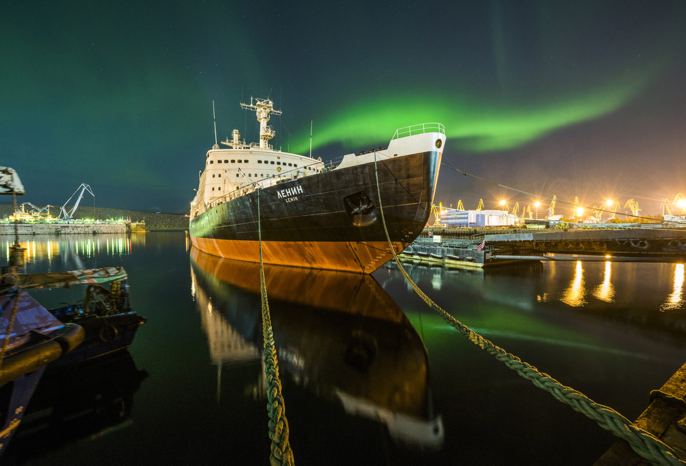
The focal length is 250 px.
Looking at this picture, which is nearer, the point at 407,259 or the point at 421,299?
the point at 421,299

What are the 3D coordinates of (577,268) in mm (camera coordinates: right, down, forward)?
(15128, 2275, 16453)

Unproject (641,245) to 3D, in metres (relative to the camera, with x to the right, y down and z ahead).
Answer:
(20.09, 0.82, 17.12)

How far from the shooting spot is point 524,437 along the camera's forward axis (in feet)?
11.1

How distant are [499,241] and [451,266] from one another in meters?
5.31

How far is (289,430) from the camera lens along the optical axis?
3623 millimetres

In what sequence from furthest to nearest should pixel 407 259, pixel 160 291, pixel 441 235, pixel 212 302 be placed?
pixel 441 235 > pixel 407 259 > pixel 160 291 > pixel 212 302

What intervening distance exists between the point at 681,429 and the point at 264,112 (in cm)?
2392

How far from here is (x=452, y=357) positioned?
5.53 meters

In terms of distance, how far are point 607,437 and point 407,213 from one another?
7265 millimetres

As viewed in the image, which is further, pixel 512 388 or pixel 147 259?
pixel 147 259

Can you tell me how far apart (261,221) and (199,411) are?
10.1 meters

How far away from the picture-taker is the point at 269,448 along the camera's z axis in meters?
3.42

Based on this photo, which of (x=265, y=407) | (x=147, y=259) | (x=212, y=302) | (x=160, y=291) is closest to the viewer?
(x=265, y=407)

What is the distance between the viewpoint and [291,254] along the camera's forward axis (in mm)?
13727

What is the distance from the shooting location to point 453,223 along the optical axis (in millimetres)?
67875

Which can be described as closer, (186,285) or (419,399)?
(419,399)

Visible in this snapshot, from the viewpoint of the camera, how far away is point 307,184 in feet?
35.1

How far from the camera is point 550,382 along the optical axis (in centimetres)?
256

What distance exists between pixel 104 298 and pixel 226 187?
1456cm

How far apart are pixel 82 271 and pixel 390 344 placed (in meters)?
6.86

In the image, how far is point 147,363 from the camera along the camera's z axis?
17.6 ft

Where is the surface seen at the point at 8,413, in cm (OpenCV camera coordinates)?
(-450, 243, 342)
